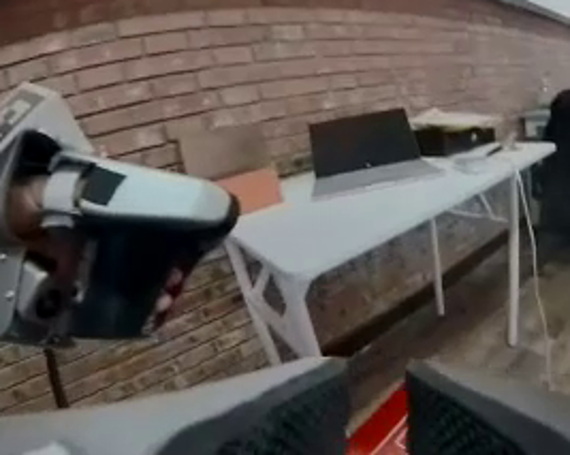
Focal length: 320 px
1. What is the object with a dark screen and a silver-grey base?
It is an open laptop.
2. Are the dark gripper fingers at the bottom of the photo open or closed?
The gripper is open, with a gap between its two fingers.
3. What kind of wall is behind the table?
A brick wall
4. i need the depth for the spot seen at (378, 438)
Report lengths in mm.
approximately 359 millimetres
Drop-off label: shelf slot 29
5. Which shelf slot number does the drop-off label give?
The label gives shelf slot 29.
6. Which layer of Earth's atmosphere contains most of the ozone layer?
Most of the ozone layer is in the stratosphere.
